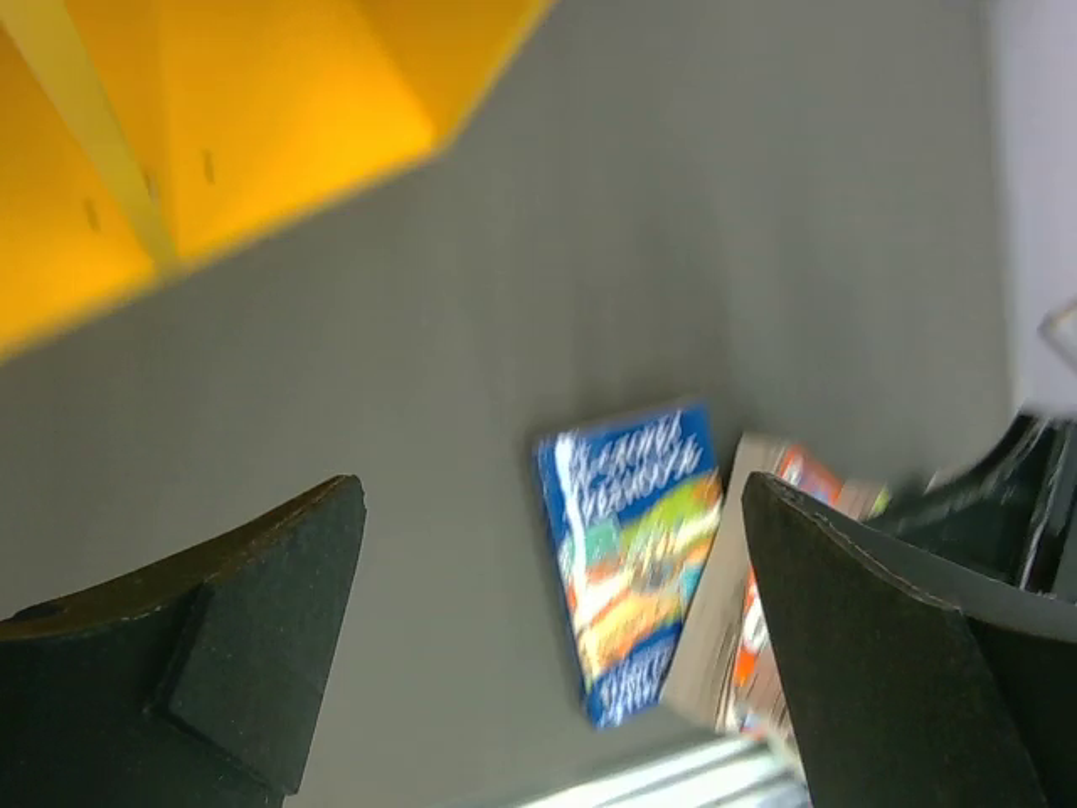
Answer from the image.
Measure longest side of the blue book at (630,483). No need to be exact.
~182 mm
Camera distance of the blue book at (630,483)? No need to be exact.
~454 mm
